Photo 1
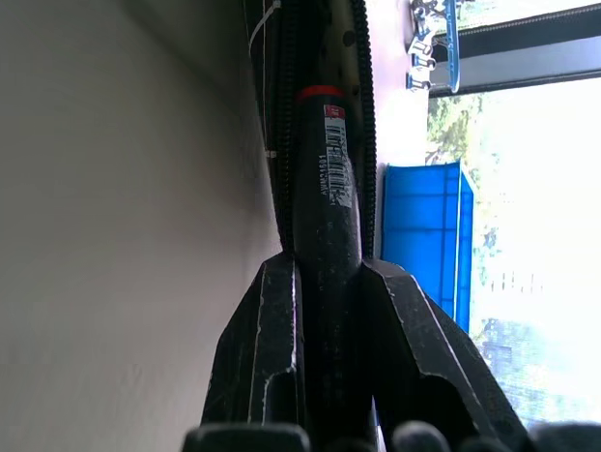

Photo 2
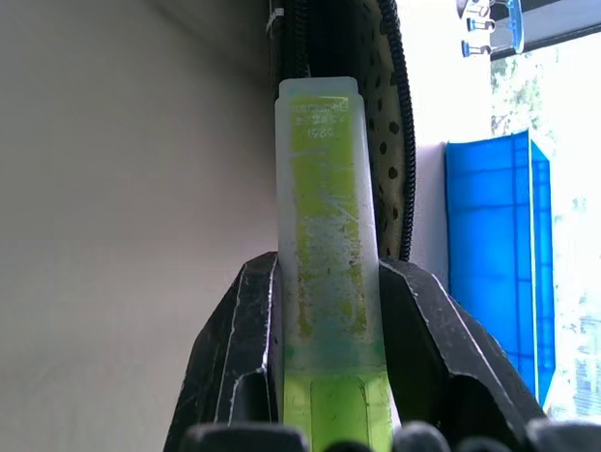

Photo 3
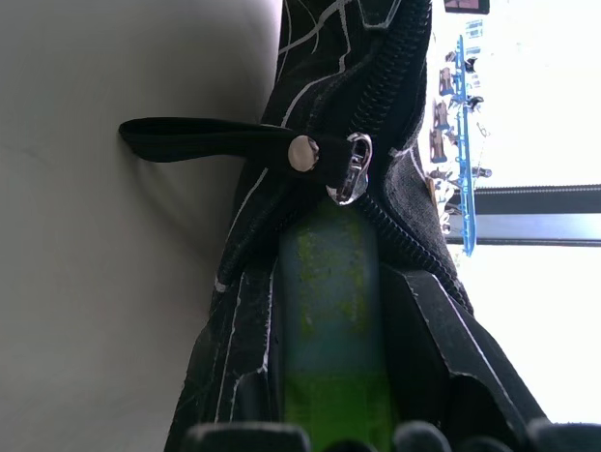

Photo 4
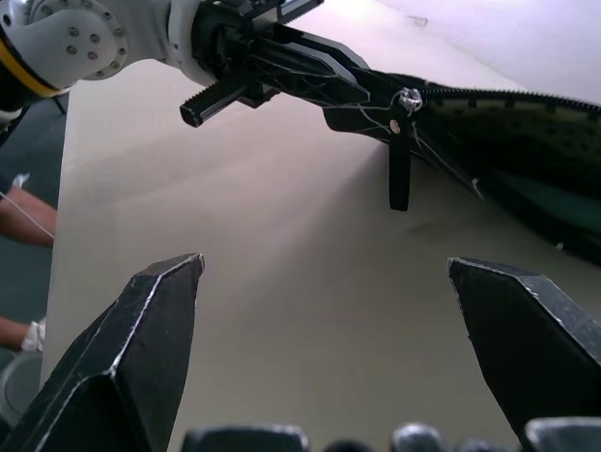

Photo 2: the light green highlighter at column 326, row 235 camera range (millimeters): 88
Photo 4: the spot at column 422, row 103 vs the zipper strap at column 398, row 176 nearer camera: spot at column 422, row 103
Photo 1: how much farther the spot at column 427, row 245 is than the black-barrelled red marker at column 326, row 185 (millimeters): 325
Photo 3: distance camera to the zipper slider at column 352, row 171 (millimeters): 76
